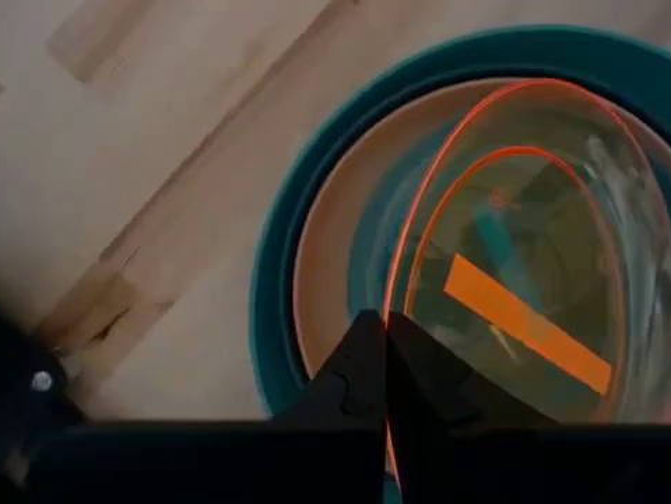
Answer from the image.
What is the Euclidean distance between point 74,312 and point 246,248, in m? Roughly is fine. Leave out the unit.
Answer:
0.10
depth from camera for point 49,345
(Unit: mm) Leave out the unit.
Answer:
254
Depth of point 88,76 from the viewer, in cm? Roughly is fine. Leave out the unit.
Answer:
24
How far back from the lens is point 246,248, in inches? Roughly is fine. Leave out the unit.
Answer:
10
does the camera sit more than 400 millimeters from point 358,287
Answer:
no
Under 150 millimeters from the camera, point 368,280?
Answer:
no
